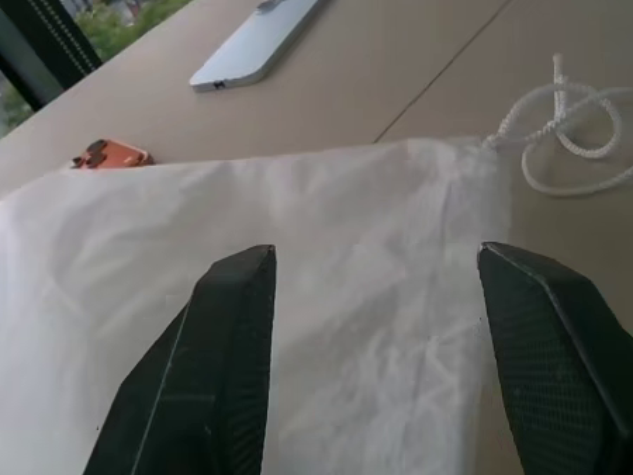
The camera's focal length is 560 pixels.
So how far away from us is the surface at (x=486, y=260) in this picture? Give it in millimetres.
100 millimetres
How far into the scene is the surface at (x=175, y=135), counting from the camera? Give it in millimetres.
408 millimetres
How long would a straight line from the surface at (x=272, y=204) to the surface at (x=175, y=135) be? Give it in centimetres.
23.4 centimetres
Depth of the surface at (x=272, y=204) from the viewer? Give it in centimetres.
20.1 centimetres
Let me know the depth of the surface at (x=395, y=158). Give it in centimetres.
19.7 centimetres
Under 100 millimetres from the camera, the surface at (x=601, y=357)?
yes
